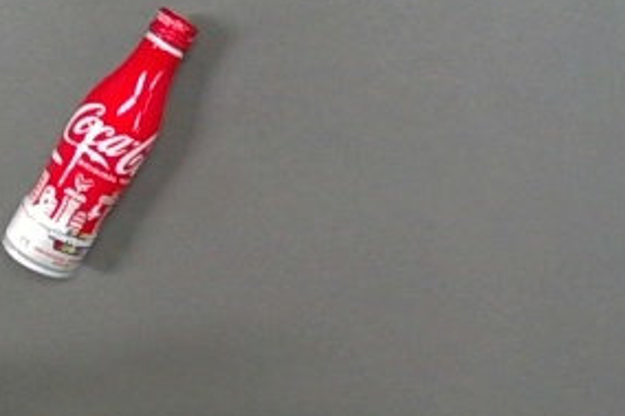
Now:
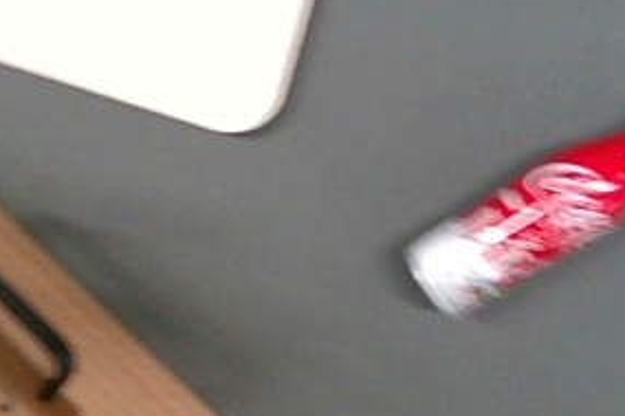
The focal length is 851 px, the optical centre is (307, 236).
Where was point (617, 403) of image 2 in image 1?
[253, 293]
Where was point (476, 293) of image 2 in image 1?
[61, 248]
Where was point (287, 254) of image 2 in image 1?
out of view
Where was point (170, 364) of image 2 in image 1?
out of view
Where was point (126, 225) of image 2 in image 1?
out of view
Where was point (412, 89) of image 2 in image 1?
out of view
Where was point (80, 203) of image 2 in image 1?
out of view
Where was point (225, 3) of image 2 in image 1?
out of view
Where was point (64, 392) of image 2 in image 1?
out of view
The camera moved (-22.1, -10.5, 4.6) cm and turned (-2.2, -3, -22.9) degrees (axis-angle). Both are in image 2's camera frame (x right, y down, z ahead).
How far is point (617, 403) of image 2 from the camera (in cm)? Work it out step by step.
In image 1: (253, 293)
Lens distortion: small
Without the rotation = (253, 293) rotated by (2.2, 3, 22.9) degrees = (285, 244)
Disparity in x = 285 - 617 = -332 px
Pixels from centre = 285 - 307 = -22 px
Depth = (focal length * move right - pixels from centre * move ahead) / disparity = (851 * (-22.1) - (-22) * 4.6) / (-332) = (-18807.1 - (-101.2)) / (-332) = -18705.9 / (-332) = 56.3 cm
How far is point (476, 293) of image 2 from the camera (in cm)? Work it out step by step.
In image 1: (61, 248)
Lens distortion: small
Without the rotation = (61, 248) rotated by (2.2, 3, 22.9) degrees = (128, 129)
Disparity in x = 128 - 476 = -348 px
Pixels from centre = 128 - 307 = -179 px
Depth = (focal length * move right - pixels from centre * move ahead) / disparity = (851 * (-22.1) - (-179) * 4.6) / (-348) = (-18807.1 - (-823.4)) / (-348) = -17983.7 / (-348) = 51.7 cm
